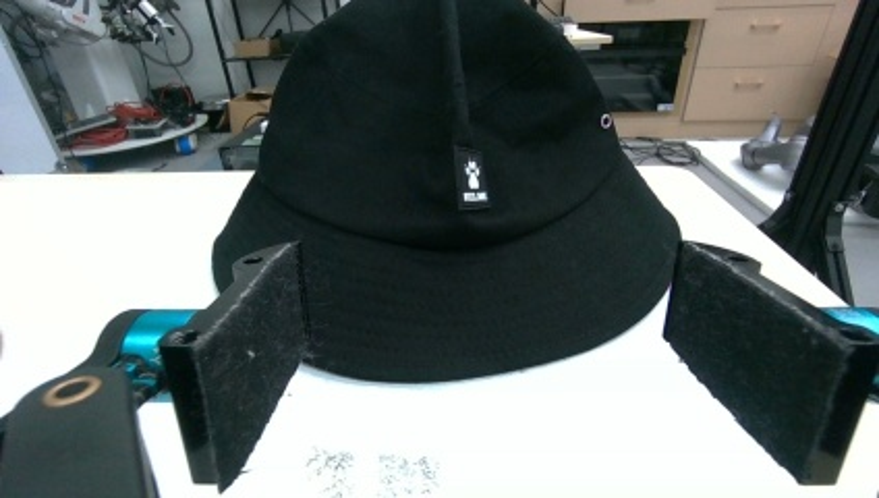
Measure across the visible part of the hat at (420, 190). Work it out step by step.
Actual size ≈ 25.5 cm
Opposite edges: (243, 190), (649, 190)
Apparent size = 649 - 243 = 406 px
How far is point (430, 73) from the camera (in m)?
0.24
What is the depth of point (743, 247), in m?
0.31
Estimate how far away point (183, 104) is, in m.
2.88
